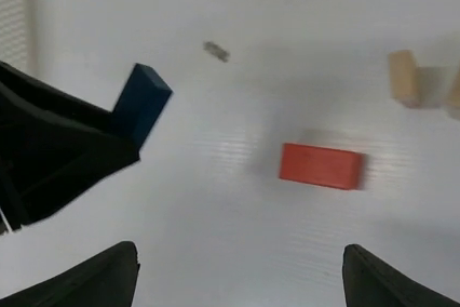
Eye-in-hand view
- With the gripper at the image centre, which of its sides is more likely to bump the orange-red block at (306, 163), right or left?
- Right
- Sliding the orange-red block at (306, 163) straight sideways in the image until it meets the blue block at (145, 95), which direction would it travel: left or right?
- Left
